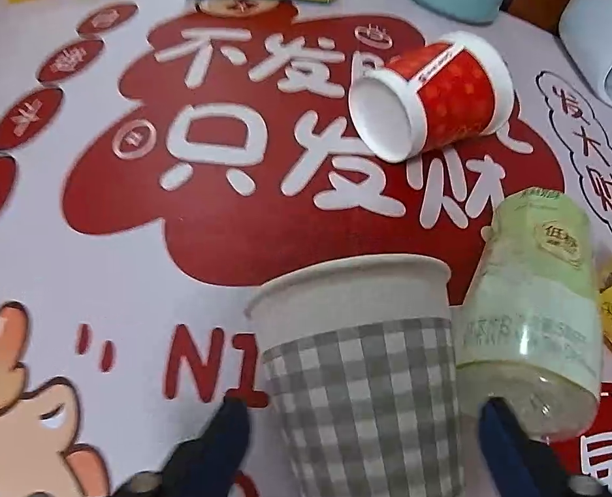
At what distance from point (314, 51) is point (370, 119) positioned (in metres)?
0.102

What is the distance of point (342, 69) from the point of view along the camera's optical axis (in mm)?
273

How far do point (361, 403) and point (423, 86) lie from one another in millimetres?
159

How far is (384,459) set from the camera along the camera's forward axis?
0.309 feet

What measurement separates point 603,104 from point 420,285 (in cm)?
42.9

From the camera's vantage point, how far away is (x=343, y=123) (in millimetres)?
241

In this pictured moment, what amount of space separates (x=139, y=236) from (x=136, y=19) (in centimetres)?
23.2

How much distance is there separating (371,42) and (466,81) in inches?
5.49

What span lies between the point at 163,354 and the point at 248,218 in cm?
7.7

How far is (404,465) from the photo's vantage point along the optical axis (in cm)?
9.3

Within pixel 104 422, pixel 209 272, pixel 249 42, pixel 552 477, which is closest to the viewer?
pixel 552 477

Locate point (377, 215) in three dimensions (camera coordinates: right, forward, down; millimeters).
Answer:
(37, 208, -17)

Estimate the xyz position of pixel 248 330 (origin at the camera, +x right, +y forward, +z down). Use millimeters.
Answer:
(-25, 167, 34)

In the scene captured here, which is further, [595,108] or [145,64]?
[595,108]

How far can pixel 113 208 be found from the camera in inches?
7.46

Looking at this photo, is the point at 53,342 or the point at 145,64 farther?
the point at 145,64

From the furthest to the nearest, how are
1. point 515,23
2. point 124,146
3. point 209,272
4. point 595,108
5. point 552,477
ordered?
point 515,23, point 595,108, point 124,146, point 209,272, point 552,477

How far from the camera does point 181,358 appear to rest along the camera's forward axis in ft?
0.516

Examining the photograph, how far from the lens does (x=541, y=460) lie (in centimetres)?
7.0

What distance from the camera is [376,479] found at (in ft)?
0.305

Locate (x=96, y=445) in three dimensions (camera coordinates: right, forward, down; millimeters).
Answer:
(-88, 133, 75)

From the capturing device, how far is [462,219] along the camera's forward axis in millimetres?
216
